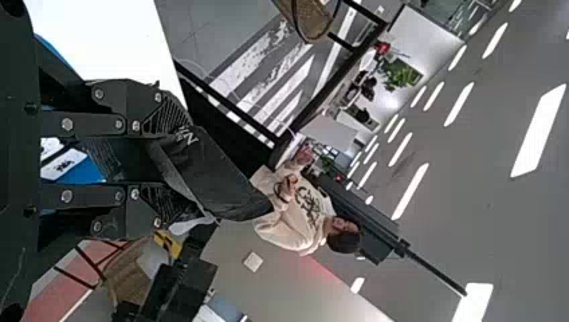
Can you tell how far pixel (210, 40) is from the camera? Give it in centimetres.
The depth is 204 cm.

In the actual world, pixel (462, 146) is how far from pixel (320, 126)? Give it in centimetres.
Around 365 cm.

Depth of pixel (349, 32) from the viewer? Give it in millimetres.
Estimated at 5771 mm.

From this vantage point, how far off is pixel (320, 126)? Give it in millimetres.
Somewhere near 1497 mm.

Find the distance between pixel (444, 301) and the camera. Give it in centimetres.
240 cm, roughly.

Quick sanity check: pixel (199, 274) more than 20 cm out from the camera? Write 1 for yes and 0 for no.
1

